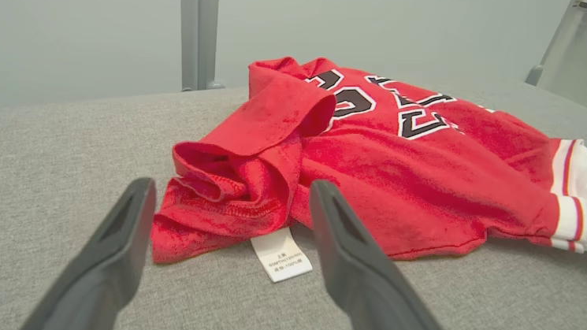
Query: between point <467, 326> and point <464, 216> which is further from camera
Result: point <464, 216>
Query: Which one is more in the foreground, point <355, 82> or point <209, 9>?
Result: point <355, 82>
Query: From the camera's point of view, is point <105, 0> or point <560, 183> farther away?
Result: point <105, 0>
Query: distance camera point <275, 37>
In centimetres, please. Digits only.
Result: 77.7
